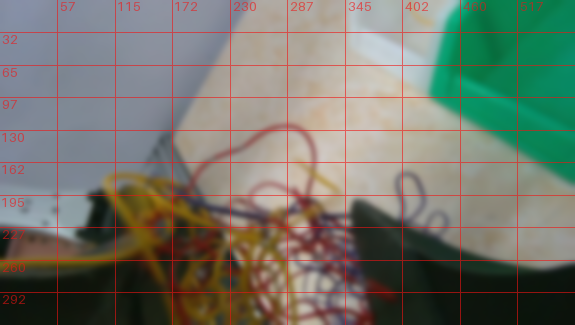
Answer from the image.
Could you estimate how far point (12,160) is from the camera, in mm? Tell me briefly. Roughly 574 mm from the viewpoint.
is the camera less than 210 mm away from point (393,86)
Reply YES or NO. NO
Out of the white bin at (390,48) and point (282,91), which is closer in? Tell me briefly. The white bin at (390,48) is nearer.
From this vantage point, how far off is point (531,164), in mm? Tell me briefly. I'd say 209 mm.
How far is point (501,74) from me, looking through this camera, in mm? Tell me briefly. About 237 mm from the camera.
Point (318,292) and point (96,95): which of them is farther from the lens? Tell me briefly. Point (96,95) is the farther one.
